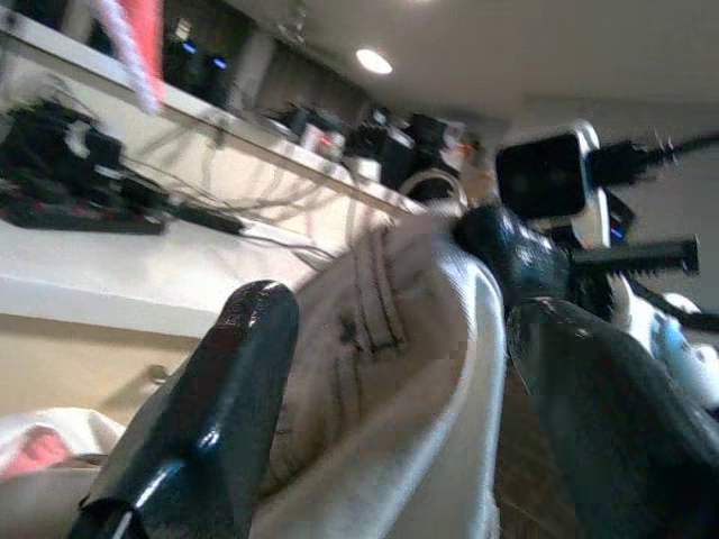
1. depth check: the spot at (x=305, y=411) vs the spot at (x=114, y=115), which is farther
the spot at (x=114, y=115)
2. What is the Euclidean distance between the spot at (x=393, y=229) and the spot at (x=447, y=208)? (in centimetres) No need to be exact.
about 2 centimetres
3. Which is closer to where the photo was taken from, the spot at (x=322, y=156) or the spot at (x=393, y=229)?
the spot at (x=393, y=229)
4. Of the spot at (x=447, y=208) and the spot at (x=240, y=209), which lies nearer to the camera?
the spot at (x=447, y=208)
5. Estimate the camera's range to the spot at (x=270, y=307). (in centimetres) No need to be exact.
about 9 centimetres
